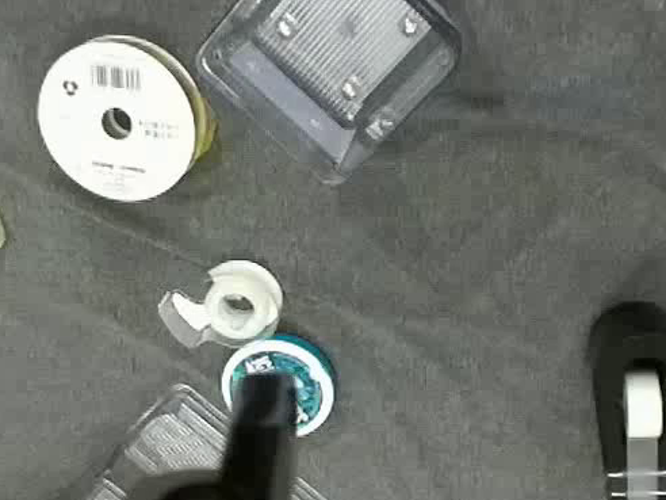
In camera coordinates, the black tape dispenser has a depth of 61 cm.
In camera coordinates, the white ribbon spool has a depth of 63 cm.
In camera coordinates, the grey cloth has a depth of 65 cm.
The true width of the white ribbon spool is 10 cm.
